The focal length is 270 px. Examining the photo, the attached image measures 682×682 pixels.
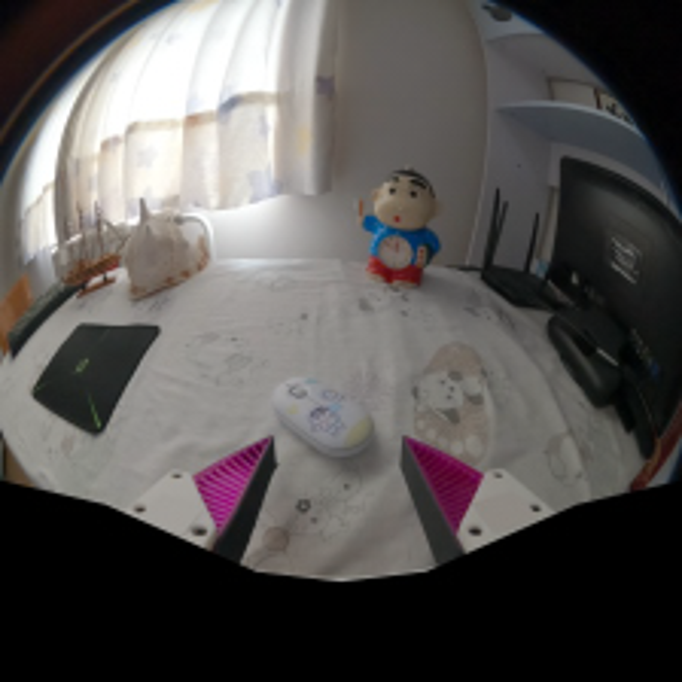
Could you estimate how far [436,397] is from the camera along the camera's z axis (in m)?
0.281

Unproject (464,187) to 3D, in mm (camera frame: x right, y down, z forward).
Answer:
(374, -465, 648)

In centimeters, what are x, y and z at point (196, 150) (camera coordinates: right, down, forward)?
(-39.2, -51.2, 49.3)

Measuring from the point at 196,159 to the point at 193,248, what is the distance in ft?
0.990

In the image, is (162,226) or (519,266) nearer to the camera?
(162,226)

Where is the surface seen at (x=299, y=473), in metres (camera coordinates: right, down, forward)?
(-0.035, 0.111, 0.201)

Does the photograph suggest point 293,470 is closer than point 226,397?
Yes

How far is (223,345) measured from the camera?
0.323 m

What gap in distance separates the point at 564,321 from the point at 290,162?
752 mm

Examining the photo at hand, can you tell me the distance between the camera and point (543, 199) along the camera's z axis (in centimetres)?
60.6

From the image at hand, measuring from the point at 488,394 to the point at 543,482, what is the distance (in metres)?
0.136

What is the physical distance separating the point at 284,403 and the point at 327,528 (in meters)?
0.120

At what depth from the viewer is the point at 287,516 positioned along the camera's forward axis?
169 mm

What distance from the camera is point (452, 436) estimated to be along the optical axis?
23.8 cm

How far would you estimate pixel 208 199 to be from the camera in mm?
597

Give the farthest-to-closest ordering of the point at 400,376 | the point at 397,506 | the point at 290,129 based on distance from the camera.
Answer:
the point at 290,129 > the point at 400,376 > the point at 397,506

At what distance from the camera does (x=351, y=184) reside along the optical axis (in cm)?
66.7

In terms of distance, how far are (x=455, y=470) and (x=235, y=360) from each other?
26.9 centimetres

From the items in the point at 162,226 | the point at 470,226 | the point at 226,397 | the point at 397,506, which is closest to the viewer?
the point at 397,506

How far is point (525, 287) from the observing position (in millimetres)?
514

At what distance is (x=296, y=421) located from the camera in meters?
0.225

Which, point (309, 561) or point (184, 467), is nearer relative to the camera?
point (309, 561)

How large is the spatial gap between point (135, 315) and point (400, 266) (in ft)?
1.616
